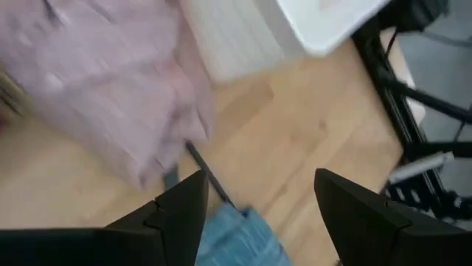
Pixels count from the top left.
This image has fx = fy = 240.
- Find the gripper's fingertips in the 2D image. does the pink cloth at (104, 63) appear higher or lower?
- Higher
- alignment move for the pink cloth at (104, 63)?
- Left: 14 centimeters and up: 4 centimeters
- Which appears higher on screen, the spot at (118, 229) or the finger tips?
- The finger tips
